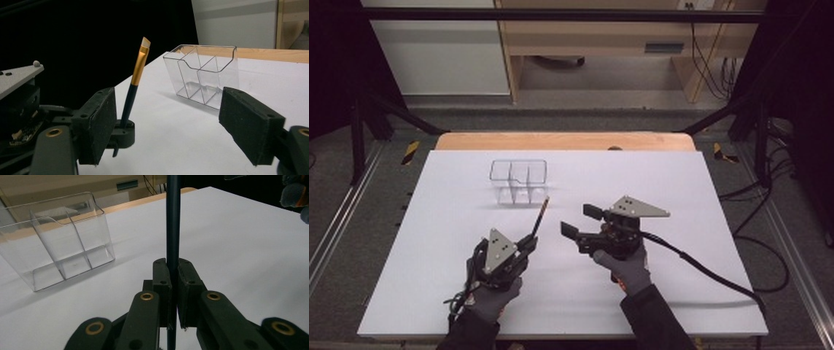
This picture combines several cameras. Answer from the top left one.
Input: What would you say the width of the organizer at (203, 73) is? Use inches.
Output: Looks like 5.2 inches.
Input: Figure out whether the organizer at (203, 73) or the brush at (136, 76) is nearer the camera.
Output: The brush is in front.
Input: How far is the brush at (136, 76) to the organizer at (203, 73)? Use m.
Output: Around 0.162 meters, point to point.
